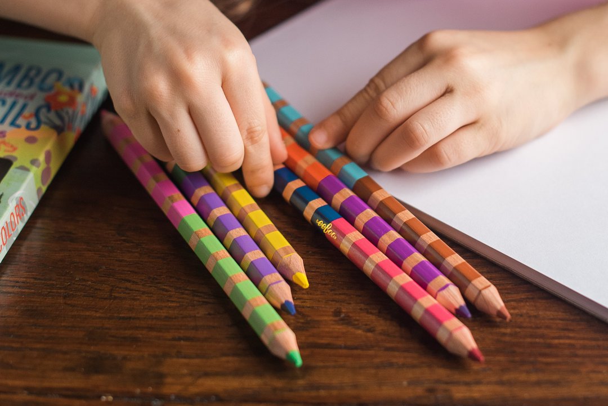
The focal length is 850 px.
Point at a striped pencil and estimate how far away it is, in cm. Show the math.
Position in the image: (204, 243)
Edge pixels: (103, 112), (300, 365)
Apparent span = sqrt((300 - 103)^2 + (365 - 112)^2) = 321 px
True span: about 13.5 cm
Distance = focal length * true span / apparent span = 850 * 13.5 / 321 = 35.7 cm
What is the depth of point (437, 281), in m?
0.338
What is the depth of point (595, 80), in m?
0.423
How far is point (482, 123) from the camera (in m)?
0.393
